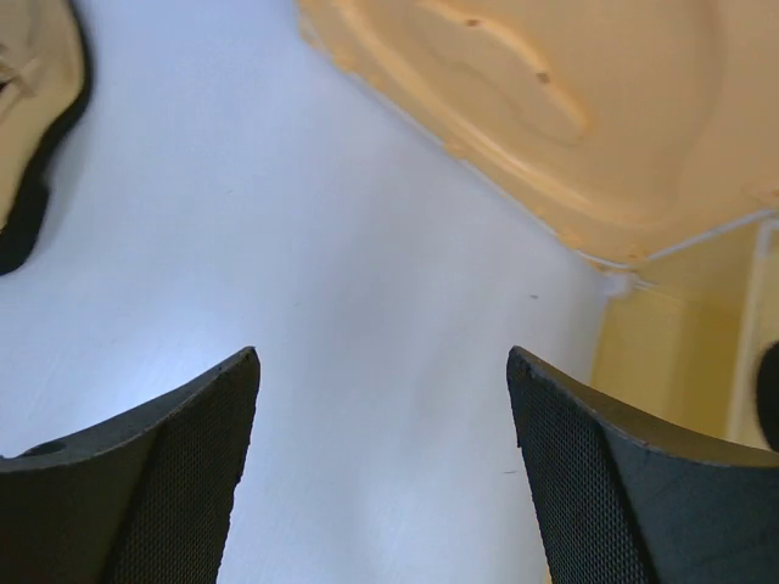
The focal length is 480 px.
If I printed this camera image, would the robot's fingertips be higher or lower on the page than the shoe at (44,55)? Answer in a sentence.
In the camera image, the robot's fingertips appear lower than the shoe at (44,55).
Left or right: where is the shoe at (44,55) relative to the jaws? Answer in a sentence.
I'd say left.
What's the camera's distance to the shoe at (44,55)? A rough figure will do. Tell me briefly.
Roughly 36 centimeters.
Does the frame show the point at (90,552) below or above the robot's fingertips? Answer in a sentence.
In the frame, the point at (90,552) is below the robot's fingertips.
